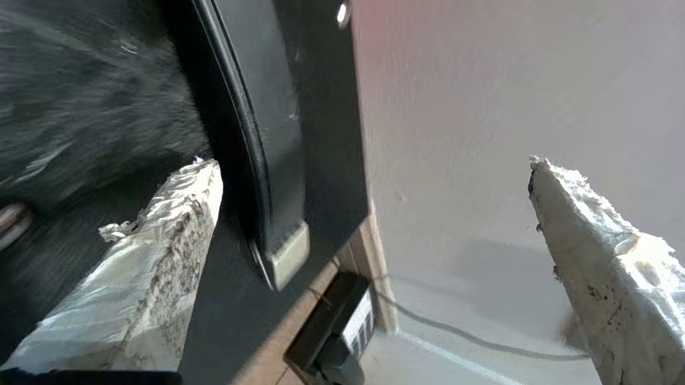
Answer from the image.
In this picture, how far from the camera is the surface at (480, 322)?
Around 58.5 cm
In this picture, how far from the camera is the surface at (475, 17)?
Around 27.2 cm
In this picture, how far from the camera is the surface at (407, 192)?
Around 44.7 cm
